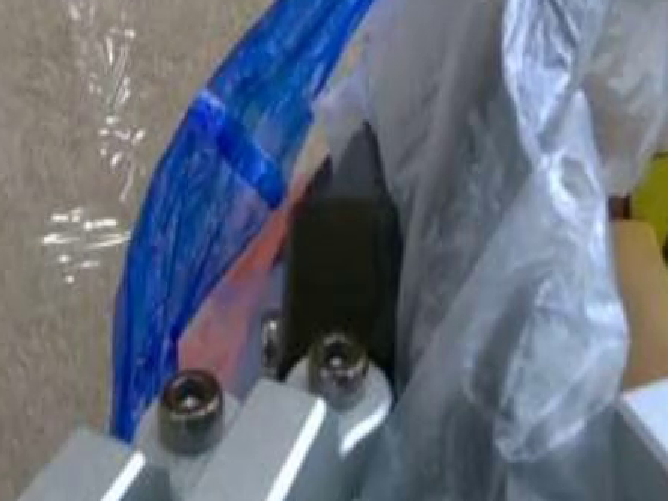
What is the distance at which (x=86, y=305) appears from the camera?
0.408 m

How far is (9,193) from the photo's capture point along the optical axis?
0.404 metres

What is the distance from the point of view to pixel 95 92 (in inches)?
17.35

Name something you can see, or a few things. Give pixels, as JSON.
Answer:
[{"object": "trash bin", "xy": [273, 126]}]

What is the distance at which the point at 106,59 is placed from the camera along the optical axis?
0.449 metres

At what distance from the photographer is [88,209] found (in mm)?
421

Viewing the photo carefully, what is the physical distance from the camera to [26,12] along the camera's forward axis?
433 millimetres

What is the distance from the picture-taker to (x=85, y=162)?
1.401ft

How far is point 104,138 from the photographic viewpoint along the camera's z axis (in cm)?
43.6
